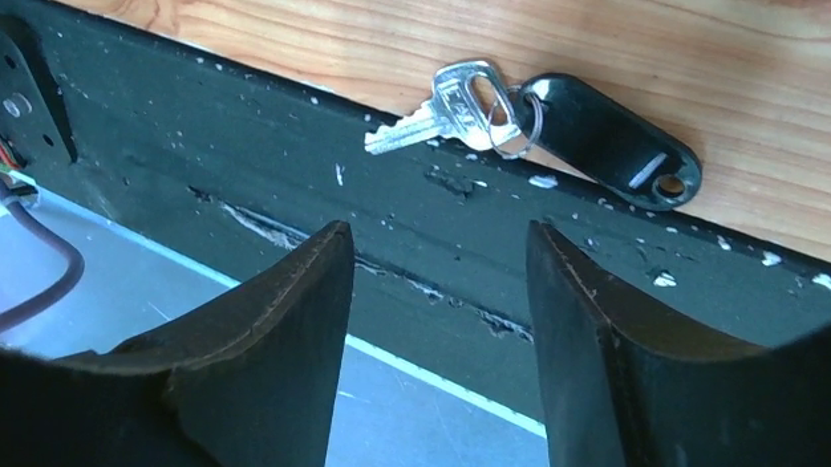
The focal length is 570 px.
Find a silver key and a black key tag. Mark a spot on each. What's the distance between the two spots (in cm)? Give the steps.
Silver key: at (452, 117), depth ~ 15.6 cm
Black key tag: at (596, 134), depth ~ 13.8 cm
Difference across the image ~ 3.5 cm
Depth difference = 15.6 - 13.8 = 1.8 cm
Total distance = sqrt(difference across the image**2 + depth difference**2) = sqrt(3.5**2 + 1.8**2) = 3.9 cm
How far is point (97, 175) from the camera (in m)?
0.264
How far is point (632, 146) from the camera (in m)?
0.135
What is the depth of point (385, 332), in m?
0.234
